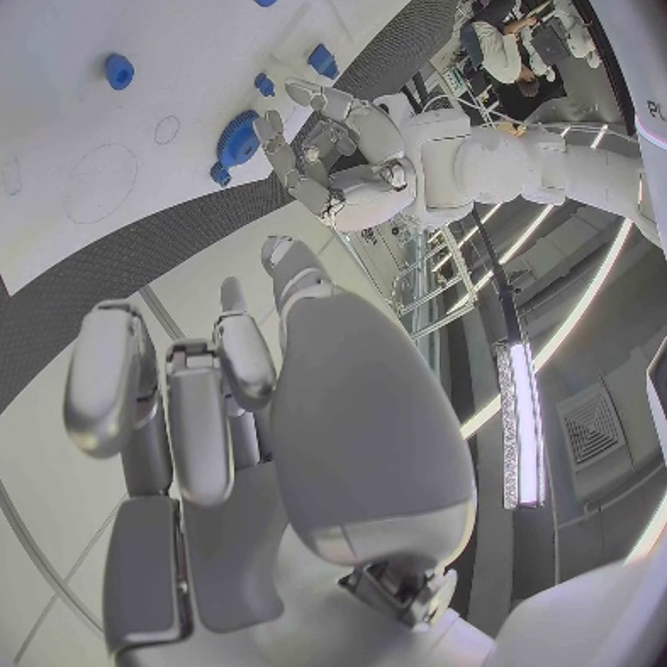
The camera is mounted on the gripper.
Q: Is the spot at pixel x=114, y=177 further back in the scene than the spot at pixel x=313, y=117? Return a boolean.
A: False
Q: depth from camera for the spot at pixel x=151, y=192
Report lengths in cm.
A: 15.3 cm.
Q: The spot at pixel x=189, y=304 — depth? Report lengths in cm.
A: 91.1 cm.
Q: in the picture how much farther away the spot at pixel x=107, y=476 is than the spot at pixel x=206, y=77
Report lengths in cm.
A: 44.4 cm.
